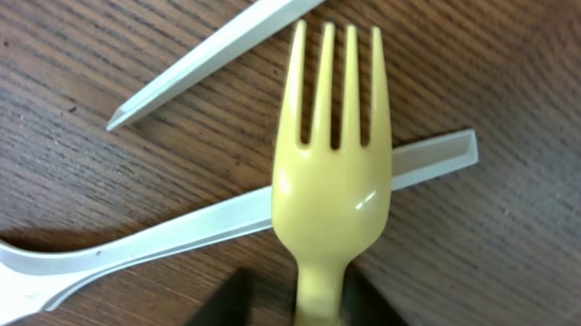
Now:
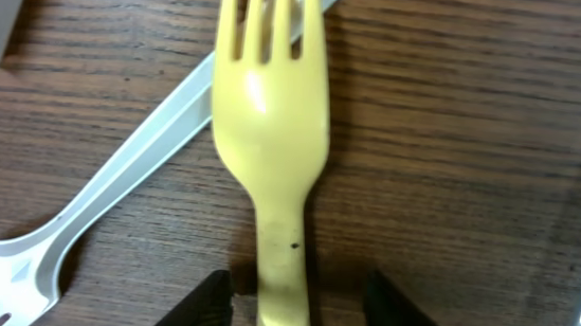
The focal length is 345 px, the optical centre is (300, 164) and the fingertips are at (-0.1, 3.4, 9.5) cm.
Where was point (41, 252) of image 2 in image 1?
[69, 280]
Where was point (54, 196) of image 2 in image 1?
[93, 222]
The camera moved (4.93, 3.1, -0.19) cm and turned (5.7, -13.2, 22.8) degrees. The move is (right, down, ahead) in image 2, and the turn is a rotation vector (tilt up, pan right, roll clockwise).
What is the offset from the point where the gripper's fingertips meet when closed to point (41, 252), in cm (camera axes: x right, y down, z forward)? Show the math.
In image 1: (69, 280)
Lens distortion: small
Corrected for the turn = (69, 280) rotated by (-5.7, 13.2, -22.8) degrees = (224, 367)
Shift in x = 224 − 41 = 183 px
Pixels from centre = 224 − 300 = -76 px
Depth = (focal length × move right − pixels from centre × move ahead) / shift = (345 × 4.93 − (-76) × (-0.19)) / 183 = (1700.85 − 14.44) / 183 = 1686.41 / 183 = 9.2 cm
Right of the camera = (x − centre x) × depth / focal length = (41 − 300) × 9.2 / 345 = -6.9 cm
Down from the camera = (y − centre y) × depth / focal length = (252 − 164) × 9.2 / 345 = 2.3 cm
From the fingertips = (right, down, depth) − fingertips = (-6.9, 2.3, 9.2) − (-0.1, 3.4, 9.5) = (-6.8, -1.1, -0.3) cm
Between the fingers? no
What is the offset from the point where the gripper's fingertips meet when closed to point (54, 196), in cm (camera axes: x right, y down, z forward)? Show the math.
In image 1: (93, 222)
Lens distortion: small
Corrected for the turn = (93, 222) rotated by (-5.7, 13.2, -22.8) degrees = (224, 307)
Shift in x = 224 − 54 = 170 px
Pixels from centre = 224 − 300 = -76 px
Depth = (focal length × move right − pixels from centre × move ahead) / shift = (345 × 4.93 − (-76) × (-0.19)) / 170 = (1700.85 − 14.44) / 170 = 1686.41 / 170 = 9.9 cm
Right of the camera = (x − centre x) × depth / focal length = (54 − 300) × 9.9 / 345 = -7.1 cm
Down from the camera = (y − centre y) × depth / focal length = (196 − 164) × 9.9 / 345 = 0.9 cm
From the fingertips = (right, down, depth) − fingertips = (-7.1, 0.9, 9.9) − (-0.1, 3.4, 9.5) = (-7.0, -2.5, 0.4) cm
Between the fingers? no
